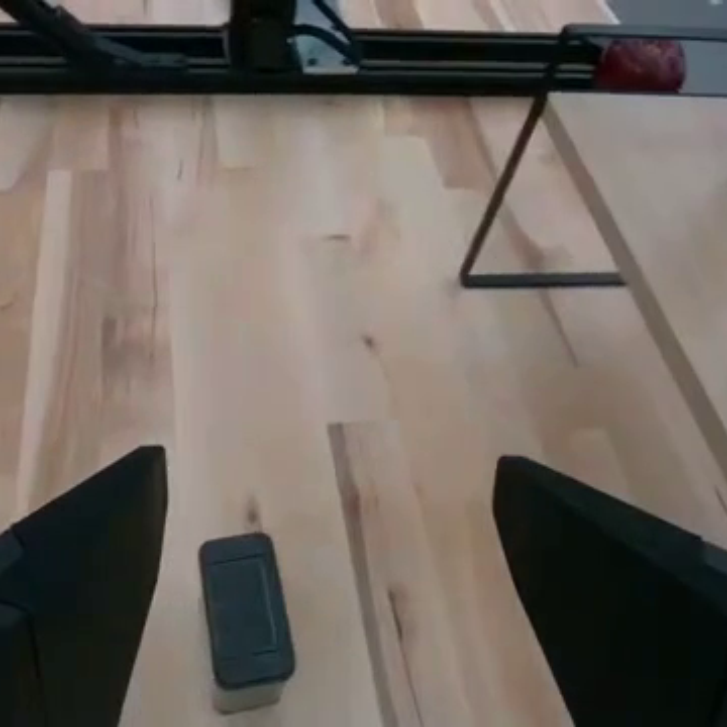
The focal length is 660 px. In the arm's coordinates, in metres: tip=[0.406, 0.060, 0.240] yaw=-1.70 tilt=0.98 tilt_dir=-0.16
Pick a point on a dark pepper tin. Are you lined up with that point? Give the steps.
Dark pepper tin: at (245, 614)
Going straight down, the gripper lands at: (279, 675)
Error right in the image ≈ -0.013 m
Error up in the image ≈ 0.023 m
Image right, in the arm's axes = (cos(yaw), sin(yaw)) = (cos(-1.70), sin(-1.70)) = (-0.129, -0.992)
Image up, in the arm's axes = (-sin(yaw), cos(yaw)) = (0.992, -0.129)
Move = error right × image right + error up × image up = -0.013 × (-0.129, -0.992) + 0.023 × (0.992, -0.129) = (0.024, 0.010) m
Target = tip + move = (0.406, 0.060) + (0.024, 0.010) = (0.430, 0.070) m
Distance to move = √(0.024² + 0.010²) = 0.026 m
Lined up (within 0.02 m)? 0.026 ≥ 0.02, so no
